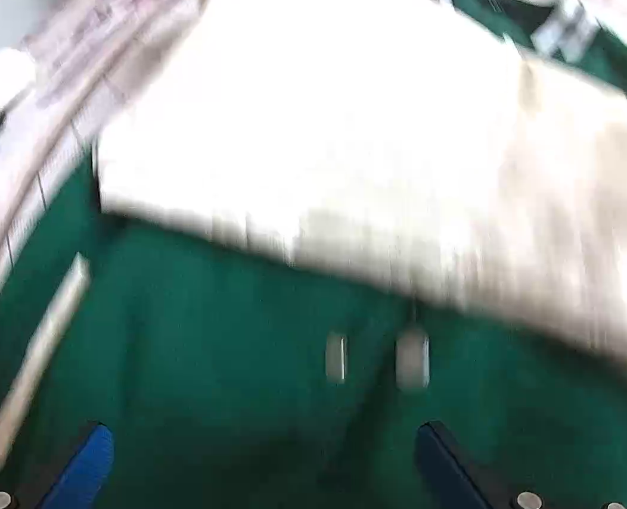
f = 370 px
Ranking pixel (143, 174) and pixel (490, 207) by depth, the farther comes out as pixel (143, 174).
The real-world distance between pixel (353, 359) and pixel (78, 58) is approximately 50.1 centimetres.
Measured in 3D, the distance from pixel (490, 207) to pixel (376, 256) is 5.9 centimetres.
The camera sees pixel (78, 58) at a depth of 36.5 centimetres.
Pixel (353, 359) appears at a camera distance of 15.0 centimetres.
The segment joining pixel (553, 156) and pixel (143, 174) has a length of 23.3 centimetres.
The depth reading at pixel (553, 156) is 16.2 centimetres.
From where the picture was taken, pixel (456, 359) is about 14.1 centimetres away.
